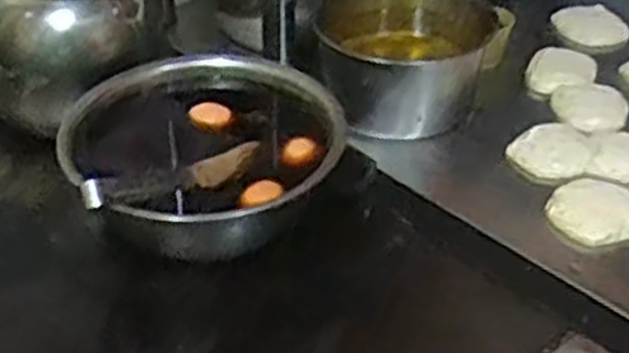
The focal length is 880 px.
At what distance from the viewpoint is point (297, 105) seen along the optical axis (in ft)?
3.02

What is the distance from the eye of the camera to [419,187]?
0.97 metres

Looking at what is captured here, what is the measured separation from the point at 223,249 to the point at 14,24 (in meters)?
0.37

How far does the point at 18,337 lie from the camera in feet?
2.50

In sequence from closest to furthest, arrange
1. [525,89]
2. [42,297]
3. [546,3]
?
[42,297] → [525,89] → [546,3]

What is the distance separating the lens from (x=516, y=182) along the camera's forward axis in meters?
0.96

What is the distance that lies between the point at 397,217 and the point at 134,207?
0.27 metres

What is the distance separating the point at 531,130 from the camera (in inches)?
39.65

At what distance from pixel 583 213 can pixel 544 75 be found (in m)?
0.26

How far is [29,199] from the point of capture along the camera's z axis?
3.002 ft

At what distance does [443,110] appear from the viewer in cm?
99.5

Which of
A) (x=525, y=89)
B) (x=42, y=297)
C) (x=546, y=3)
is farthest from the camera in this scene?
(x=546, y=3)

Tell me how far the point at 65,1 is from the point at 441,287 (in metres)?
0.50

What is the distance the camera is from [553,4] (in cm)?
121.9

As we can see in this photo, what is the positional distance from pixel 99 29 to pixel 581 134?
0.54 metres

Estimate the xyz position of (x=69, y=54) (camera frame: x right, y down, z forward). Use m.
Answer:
(-0.268, -0.135, 0.955)

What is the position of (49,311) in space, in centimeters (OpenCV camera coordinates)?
(-24.4, 12.4, 78.6)

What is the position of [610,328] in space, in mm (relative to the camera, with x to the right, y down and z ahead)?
(256, 134, 811)

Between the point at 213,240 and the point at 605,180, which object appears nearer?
the point at 213,240

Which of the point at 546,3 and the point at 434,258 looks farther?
the point at 546,3

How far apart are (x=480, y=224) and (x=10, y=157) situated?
1.703 ft

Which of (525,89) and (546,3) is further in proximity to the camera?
(546,3)

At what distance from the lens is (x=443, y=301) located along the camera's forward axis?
0.84 metres
